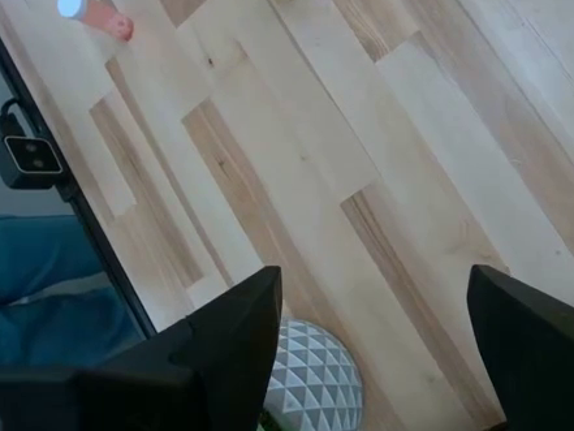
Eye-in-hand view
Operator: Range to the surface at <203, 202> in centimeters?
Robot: roughly 41.1cm
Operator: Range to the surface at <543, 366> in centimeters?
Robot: roughly 6.9cm
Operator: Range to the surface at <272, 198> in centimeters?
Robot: roughly 38.1cm
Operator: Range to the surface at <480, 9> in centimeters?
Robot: roughly 30.1cm
